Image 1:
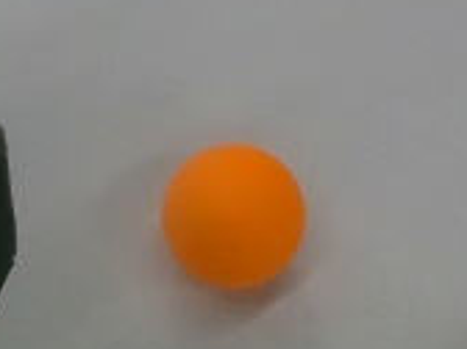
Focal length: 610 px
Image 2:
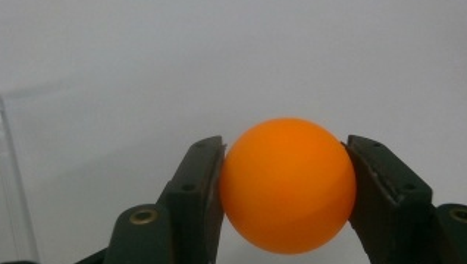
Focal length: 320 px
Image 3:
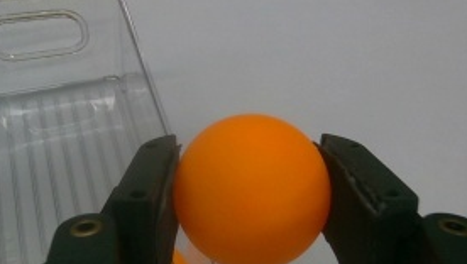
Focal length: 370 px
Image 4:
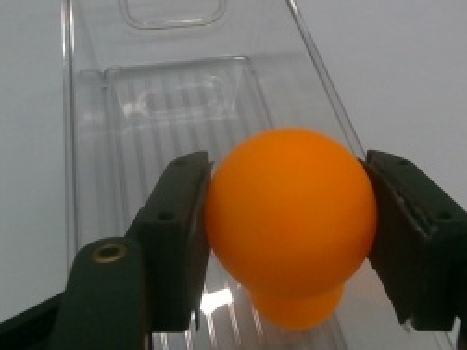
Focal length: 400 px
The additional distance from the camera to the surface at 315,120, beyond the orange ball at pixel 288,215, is 16.5 centimetres.
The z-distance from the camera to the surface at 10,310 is 18.2 centimetres.
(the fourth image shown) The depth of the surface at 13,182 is 21.0 centimetres.
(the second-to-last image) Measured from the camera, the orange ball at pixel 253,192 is 7.4 centimetres away.
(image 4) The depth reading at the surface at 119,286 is 6.4 centimetres.
